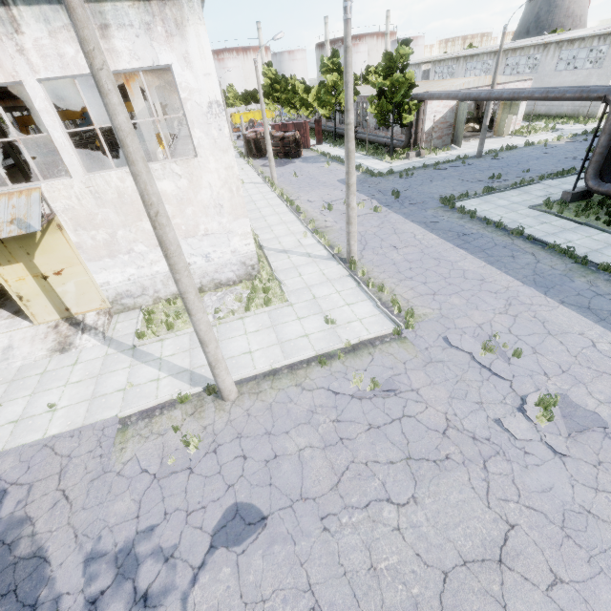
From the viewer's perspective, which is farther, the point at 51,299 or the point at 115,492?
the point at 51,299

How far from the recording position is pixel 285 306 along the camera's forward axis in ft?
40.0

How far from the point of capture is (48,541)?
6.36m

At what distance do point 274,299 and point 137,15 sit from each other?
9556 mm

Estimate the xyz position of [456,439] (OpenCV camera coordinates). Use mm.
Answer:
(3545, 3142, 7156)

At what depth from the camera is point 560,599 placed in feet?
16.1

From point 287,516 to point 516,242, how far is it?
15058 mm

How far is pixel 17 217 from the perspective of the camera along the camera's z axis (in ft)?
30.8

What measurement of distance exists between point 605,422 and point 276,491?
7535 mm

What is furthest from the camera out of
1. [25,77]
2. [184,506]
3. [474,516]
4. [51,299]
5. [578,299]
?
[51,299]

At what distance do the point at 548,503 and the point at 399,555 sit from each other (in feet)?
10.2

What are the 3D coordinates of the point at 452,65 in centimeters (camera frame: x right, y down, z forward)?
(2533, -4151, 5281)

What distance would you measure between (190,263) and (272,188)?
16380mm

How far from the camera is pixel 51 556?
6145mm

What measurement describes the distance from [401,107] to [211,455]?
3292 centimetres

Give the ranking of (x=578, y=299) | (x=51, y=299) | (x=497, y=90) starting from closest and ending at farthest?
(x=578, y=299)
(x=51, y=299)
(x=497, y=90)

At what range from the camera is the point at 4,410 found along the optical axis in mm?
9383

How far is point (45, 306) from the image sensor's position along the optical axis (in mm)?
12039

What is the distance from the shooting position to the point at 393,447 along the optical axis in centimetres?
717

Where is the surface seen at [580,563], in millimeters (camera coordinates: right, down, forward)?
(4694, 4402, 5207)

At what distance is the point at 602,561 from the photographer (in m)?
5.20

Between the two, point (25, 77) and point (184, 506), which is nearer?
point (184, 506)
